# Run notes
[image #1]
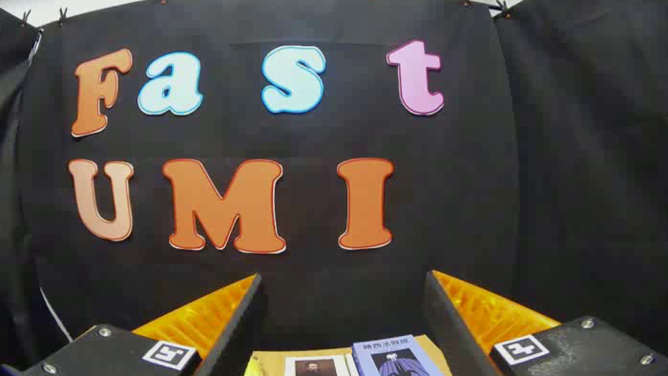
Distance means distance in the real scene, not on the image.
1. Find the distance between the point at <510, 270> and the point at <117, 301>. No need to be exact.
53 inches
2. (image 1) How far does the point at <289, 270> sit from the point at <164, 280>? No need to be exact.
16 inches
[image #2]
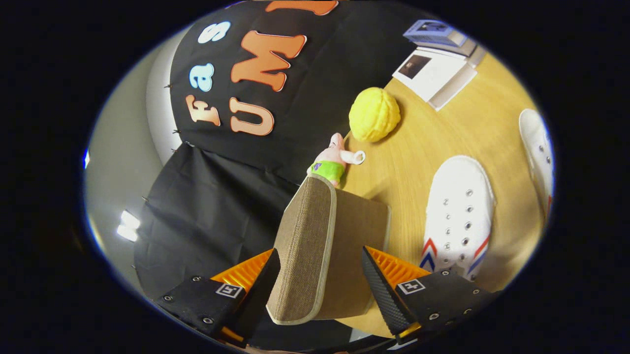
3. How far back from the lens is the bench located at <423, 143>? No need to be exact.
10 inches
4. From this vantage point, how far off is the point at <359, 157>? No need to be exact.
19 inches
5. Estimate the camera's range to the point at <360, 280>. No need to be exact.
8 inches
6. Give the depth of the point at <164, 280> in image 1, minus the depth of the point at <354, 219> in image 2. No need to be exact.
23 inches
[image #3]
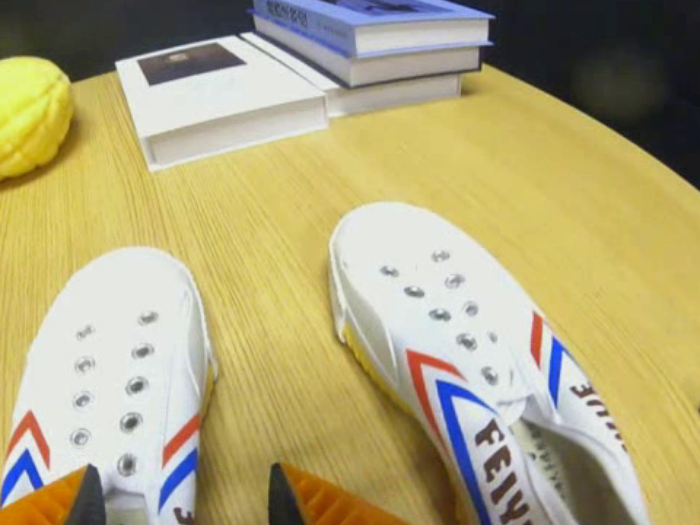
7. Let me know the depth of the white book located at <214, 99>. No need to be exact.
15 inches
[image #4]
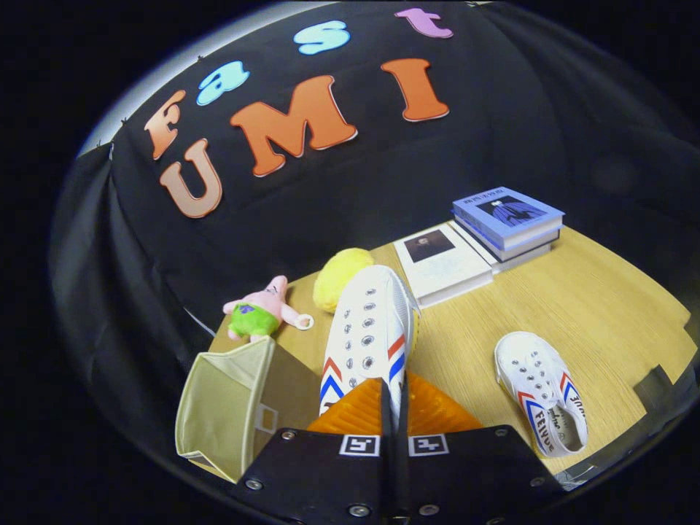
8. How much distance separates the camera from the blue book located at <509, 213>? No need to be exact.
16 inches
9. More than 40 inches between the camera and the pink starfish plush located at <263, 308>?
nope
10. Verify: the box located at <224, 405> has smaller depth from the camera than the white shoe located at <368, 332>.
nope
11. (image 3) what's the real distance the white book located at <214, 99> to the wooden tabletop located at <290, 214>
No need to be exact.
6 inches
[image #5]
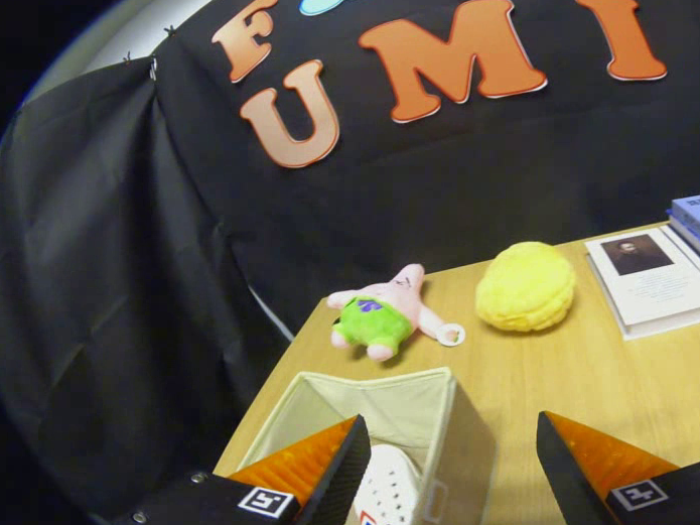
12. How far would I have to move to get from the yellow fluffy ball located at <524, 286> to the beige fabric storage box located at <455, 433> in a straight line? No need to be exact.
11 inches
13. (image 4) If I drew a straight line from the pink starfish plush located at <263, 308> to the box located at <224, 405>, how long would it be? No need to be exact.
11 inches
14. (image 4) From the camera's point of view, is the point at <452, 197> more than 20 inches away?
yep
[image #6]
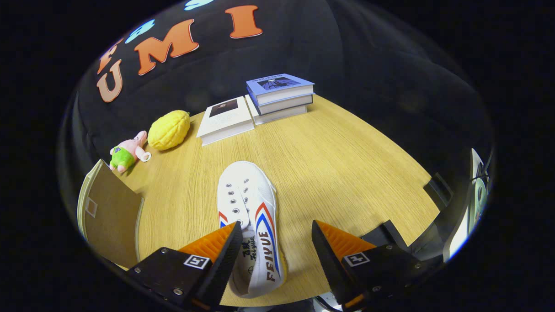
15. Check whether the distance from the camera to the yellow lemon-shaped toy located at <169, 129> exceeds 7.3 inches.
yep
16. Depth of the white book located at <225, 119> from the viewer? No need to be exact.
16 inches
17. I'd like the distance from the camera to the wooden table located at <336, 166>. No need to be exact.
10 inches
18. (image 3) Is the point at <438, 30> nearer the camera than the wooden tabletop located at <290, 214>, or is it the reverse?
the wooden tabletop located at <290, 214>
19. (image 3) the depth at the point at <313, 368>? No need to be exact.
9 inches
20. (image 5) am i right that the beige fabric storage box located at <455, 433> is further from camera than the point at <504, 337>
nope
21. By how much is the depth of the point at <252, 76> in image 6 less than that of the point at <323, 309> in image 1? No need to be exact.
9 inches
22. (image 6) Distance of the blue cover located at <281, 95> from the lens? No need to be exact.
14 inches
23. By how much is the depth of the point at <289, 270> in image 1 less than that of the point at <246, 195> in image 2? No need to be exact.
6 inches
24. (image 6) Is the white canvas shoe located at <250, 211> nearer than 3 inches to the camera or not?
nope
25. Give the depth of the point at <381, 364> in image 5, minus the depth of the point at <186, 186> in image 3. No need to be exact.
8 inches
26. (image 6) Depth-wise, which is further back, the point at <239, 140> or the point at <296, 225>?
the point at <239, 140>
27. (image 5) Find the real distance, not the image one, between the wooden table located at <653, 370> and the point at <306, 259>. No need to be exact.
36 inches
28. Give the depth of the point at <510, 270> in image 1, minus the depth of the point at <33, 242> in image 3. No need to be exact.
26 inches
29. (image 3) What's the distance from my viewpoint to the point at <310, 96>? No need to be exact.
15 inches
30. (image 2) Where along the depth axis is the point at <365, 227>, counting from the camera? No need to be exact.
10 inches
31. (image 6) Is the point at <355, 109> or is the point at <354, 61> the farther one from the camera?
the point at <355, 109>
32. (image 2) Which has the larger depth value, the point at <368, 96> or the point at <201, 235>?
the point at <201, 235>
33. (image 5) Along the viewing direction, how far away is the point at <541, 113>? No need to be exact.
22 inches
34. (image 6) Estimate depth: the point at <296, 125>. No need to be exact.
15 inches
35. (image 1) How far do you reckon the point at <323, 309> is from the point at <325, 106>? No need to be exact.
27 inches
